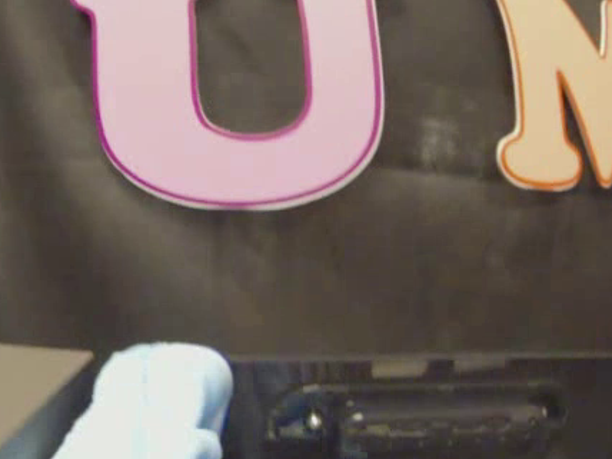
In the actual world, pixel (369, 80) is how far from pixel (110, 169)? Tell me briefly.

Roughly 25.7cm in a straight line.

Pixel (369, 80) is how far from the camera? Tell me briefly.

Roughly 40.1cm.

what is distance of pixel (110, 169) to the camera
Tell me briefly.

I'd estimate 41.4cm.

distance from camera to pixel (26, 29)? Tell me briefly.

Roughly 39.3cm.

